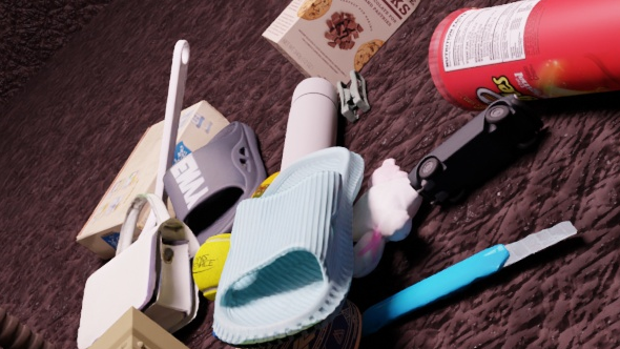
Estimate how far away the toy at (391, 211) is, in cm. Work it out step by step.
Edges: (409, 178), (353, 276)
True size ≈ 9.3 cm
Size in the image = √((409 - 353)² + (276 - 178)²) = 113 px
Focal length ≈ 960 px
Depth = focal length · true size / size in the image = 960 · 9.3 / 113 = 79.0 cm
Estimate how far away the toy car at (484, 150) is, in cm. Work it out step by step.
Edges: (420, 195), (531, 108)
True size ≈ 11.0 cm
Size in the image = √((531 - 420)² + (195 - 108)²) = 141 px
Depth = focal length · true size / size in the image = 960 · 11.0 / 141 = 74.9 cm
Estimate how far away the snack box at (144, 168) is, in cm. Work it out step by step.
Edges: (209, 102), (83, 245)
True size ≈ 25.4 cm
Size in the image = √((209 - 83)² + (245 - 102)²) = 191 px
Depth = focal length · true size / size in the image = 960 · 25.4 / 191 = 127.7 cm
